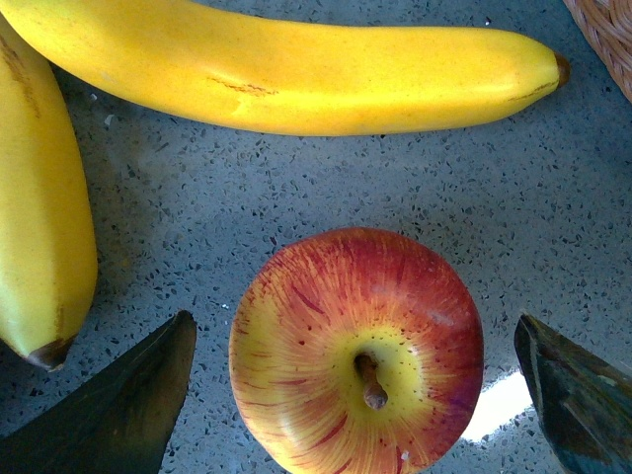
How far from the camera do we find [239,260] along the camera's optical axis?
0.158 meters

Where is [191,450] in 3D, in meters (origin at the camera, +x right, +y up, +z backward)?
(-0.046, -0.077, -0.145)

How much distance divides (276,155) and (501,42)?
0.096 meters

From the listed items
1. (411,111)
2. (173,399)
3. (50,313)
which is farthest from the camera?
(411,111)

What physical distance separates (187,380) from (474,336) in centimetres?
7.3

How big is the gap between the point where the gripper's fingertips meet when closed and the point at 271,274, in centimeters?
2.4

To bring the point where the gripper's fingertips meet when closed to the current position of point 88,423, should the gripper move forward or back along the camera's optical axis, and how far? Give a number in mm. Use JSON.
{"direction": "back", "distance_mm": 39}

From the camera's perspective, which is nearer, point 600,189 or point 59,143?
point 59,143

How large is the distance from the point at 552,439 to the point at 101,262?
0.154 metres

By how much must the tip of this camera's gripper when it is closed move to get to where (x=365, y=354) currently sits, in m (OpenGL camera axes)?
(0.005, -0.009, -0.005)

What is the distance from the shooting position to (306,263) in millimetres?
99

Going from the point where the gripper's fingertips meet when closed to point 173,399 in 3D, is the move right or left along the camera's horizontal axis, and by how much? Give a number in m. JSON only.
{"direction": "left", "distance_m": 0.040}

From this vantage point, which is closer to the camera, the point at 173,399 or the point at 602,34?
the point at 173,399

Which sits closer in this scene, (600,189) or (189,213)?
(189,213)

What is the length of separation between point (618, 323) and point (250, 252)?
0.168 meters

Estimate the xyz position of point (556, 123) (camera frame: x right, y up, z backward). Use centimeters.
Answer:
(11.8, 5.8, -19.0)

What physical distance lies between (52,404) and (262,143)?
0.127m

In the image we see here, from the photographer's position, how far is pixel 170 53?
0.122 m

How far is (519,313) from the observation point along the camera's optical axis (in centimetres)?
17.2

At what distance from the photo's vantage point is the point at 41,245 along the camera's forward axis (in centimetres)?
11.9

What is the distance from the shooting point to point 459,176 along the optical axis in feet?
0.585

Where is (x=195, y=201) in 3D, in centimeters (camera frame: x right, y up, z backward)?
(-4.9, 1.6, -16.0)

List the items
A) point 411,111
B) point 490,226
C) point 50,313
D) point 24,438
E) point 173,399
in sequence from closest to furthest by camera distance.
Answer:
point 24,438
point 173,399
point 50,313
point 411,111
point 490,226

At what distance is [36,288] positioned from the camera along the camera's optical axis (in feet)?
0.386

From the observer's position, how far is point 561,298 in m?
0.175

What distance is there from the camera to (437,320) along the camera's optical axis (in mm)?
98
